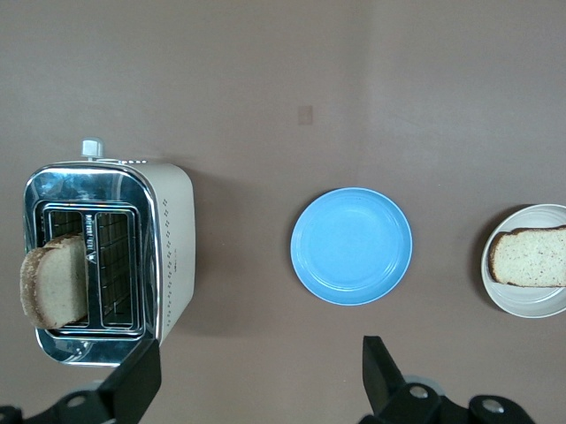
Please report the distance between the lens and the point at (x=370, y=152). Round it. ~0.56 m.
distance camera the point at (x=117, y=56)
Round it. ~0.53 m.
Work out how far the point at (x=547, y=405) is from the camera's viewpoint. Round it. ~0.63 m.
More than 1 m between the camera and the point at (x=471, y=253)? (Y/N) N.
